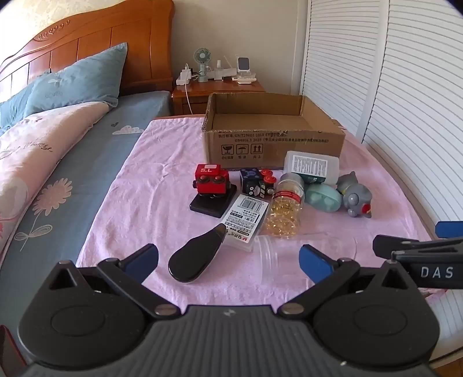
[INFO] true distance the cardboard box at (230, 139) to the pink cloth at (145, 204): 169 millimetres.
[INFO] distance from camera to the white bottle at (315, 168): 301 millimetres.
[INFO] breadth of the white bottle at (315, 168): 47 millimetres.
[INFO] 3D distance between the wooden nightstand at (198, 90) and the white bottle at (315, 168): 872 millimetres.
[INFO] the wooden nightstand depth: 977 millimetres.
